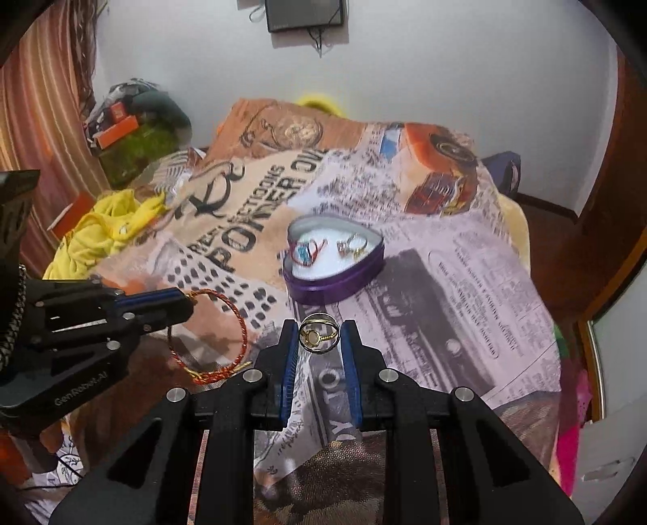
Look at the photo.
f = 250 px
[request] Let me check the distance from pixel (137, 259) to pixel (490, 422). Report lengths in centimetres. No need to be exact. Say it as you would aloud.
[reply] thirty-one centimetres
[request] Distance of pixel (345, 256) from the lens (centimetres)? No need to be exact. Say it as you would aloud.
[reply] twenty-three centimetres
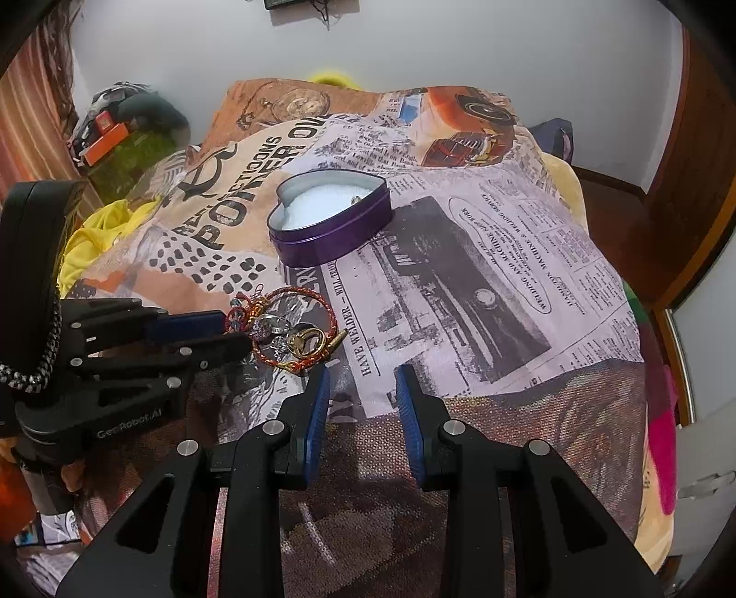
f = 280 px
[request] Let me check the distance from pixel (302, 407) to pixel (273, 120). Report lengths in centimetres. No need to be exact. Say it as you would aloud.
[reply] sixty centimetres
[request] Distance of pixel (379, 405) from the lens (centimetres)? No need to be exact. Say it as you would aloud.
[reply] thirteen centimetres
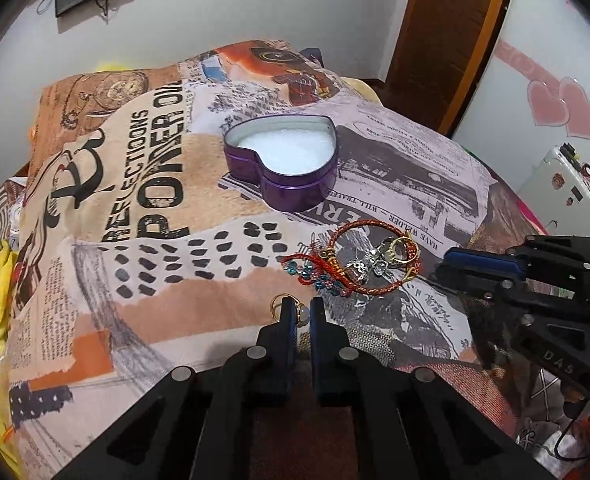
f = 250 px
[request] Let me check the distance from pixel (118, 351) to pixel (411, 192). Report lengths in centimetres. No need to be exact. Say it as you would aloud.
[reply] twenty-three centimetres
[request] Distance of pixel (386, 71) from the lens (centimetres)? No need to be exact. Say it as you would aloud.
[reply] one hundred sixty-nine centimetres
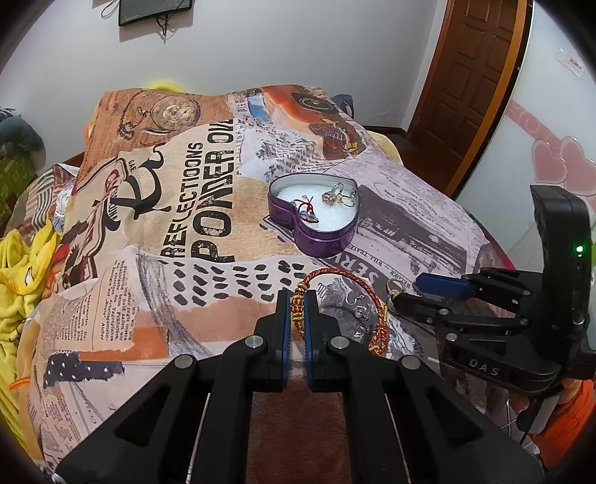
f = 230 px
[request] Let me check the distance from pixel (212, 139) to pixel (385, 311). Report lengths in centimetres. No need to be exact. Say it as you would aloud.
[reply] thirty-three centimetres
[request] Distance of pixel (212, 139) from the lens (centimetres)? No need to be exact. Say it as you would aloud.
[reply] thirty-one centimetres
